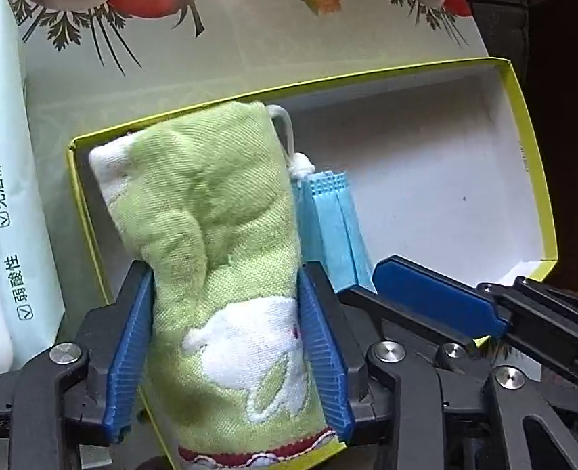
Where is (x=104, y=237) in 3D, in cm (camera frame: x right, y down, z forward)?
(-6.9, 0.2, 14.6)

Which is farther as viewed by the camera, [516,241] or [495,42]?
[495,42]

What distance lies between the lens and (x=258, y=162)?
117mm

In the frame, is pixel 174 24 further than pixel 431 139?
No

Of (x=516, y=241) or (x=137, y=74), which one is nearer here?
(x=137, y=74)

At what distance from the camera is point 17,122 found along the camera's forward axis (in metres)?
0.09

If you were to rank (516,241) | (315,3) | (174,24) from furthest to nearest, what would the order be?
(516,241)
(315,3)
(174,24)

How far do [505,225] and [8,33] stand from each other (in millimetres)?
312

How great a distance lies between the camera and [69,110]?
0.486 ft

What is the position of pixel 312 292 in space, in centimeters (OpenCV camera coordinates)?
(0.6, 1.5, 11.0)

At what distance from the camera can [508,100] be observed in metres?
0.26

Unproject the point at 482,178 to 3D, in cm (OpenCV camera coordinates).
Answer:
(13.5, -3.4, 26.5)

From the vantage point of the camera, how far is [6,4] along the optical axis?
90mm

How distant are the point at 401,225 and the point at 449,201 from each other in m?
0.05

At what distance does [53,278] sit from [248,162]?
0.211 ft

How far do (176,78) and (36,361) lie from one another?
5.50 inches

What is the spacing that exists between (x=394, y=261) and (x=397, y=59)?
140 millimetres

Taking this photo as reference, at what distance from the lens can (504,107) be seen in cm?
26.3

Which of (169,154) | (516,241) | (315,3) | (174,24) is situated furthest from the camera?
(516,241)

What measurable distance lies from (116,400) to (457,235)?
226 mm

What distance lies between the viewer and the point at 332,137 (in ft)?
0.68

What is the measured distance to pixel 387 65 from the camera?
234 millimetres

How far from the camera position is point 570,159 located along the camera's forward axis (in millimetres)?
780
